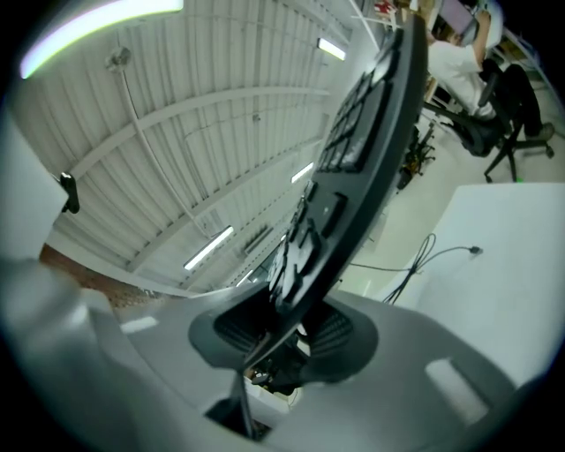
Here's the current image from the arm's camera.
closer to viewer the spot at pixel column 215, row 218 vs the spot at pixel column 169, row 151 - The spot at pixel column 169, row 151.
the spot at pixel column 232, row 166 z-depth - 2.2 meters.
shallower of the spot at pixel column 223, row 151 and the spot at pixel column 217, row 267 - The spot at pixel column 223, row 151.
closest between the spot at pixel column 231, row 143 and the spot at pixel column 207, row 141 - The spot at pixel column 207, row 141.
